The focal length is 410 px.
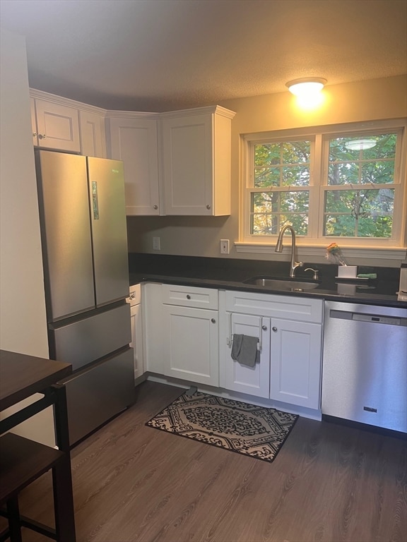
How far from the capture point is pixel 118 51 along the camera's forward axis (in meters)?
2.15

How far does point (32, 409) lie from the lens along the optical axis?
1459 millimetres

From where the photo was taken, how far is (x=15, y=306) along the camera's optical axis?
6.72ft

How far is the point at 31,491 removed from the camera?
211 centimetres

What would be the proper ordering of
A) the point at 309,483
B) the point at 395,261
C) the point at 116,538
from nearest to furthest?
the point at 116,538 → the point at 309,483 → the point at 395,261

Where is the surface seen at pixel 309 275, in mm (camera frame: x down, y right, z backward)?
(35, 794, -3107)

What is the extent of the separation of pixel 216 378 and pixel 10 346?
57.9 inches

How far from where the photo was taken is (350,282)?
2859mm

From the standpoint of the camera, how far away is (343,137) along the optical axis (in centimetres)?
300

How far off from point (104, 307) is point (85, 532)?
1.25 metres

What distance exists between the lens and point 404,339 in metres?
2.34

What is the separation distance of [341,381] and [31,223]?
2006mm

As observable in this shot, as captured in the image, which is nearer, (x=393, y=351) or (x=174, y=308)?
(x=393, y=351)

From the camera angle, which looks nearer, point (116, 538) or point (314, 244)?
point (116, 538)

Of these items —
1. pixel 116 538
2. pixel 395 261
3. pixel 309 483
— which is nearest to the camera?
pixel 116 538

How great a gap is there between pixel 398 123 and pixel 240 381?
2064 millimetres

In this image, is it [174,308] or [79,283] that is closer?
[79,283]

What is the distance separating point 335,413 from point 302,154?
1.88m

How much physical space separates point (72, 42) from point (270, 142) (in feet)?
5.62

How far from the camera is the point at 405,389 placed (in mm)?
2373

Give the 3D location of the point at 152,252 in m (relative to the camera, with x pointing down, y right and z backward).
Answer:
(-0.17, -0.47, -3.81)

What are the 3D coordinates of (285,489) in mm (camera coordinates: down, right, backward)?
(1105, 412, -2088)

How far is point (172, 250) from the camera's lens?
3709 mm
